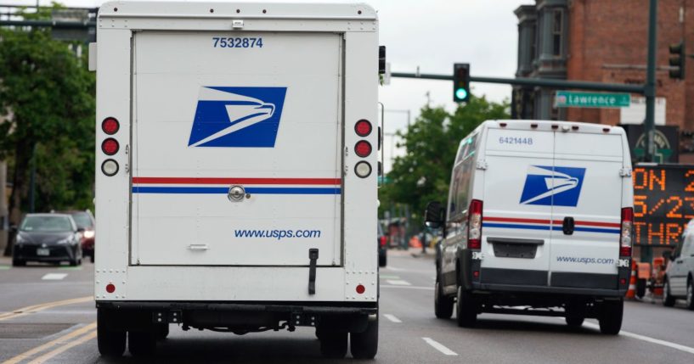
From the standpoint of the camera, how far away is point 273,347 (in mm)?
14055

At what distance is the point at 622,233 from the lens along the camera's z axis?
16906 mm

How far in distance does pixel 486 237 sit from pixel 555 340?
1.70m

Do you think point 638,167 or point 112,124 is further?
point 638,167

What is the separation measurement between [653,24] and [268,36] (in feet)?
72.9

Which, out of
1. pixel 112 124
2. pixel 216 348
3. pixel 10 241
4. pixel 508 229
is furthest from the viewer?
pixel 10 241

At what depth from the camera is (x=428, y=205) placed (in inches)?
776

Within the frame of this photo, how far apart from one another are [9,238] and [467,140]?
120ft

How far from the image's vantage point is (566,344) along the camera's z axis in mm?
15492

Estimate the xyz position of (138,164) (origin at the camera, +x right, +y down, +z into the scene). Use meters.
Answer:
(-1.72, -0.15, 10.83)

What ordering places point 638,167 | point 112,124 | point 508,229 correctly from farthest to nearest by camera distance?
point 638,167 > point 508,229 > point 112,124

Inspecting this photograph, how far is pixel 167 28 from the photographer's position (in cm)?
1083

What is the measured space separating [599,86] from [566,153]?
14.3m

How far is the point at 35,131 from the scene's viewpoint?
50.0 metres

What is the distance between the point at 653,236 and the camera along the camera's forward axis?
93.0 ft

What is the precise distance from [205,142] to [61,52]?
40.3 metres

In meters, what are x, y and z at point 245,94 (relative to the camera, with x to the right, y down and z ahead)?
(-0.84, -0.73, 10.87)

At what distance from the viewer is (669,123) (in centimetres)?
6312

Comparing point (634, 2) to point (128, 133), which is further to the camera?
point (634, 2)

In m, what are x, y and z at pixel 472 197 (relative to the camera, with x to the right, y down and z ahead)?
(1.63, 0.20, 16.97)

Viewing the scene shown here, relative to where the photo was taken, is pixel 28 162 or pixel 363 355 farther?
pixel 28 162

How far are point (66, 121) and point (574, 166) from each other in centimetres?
3590

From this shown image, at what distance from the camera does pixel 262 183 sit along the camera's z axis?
1087 cm
